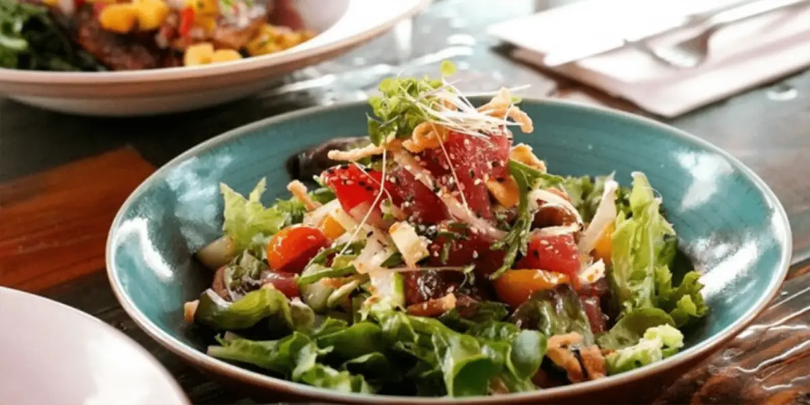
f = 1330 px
Question: Depth of the arugula leaf seen at column 523, row 213 from the viewer?
(a) 76.4 cm
(b) 119.1 cm
(c) 49.0 cm
Answer: c

Question: How far is the arugula leaf seen at column 523, row 213 from the yellow tomato piece seen at column 525, row 284?
(a) 1.9 cm
(b) 1.1 cm
(c) 3.2 cm
Answer: c

Question: Depth of the spot at column 549, row 306 from the viewer?
(a) 193.2 cm
(b) 119.3 cm
(c) 45.5 cm
(d) 73.6 cm
Answer: c

Question: Please compute the straight-line distance between the spot at column 549, row 306 and the spot at column 53, row 187.
(a) 43.9 cm
(b) 27.3 cm
Answer: b

Question: Kindly provide the distance between the spot at column 259, row 243 and the spot at column 28, row 223.
(a) 12.4 cm
(b) 7.0 cm
(c) 21.9 cm
Answer: a

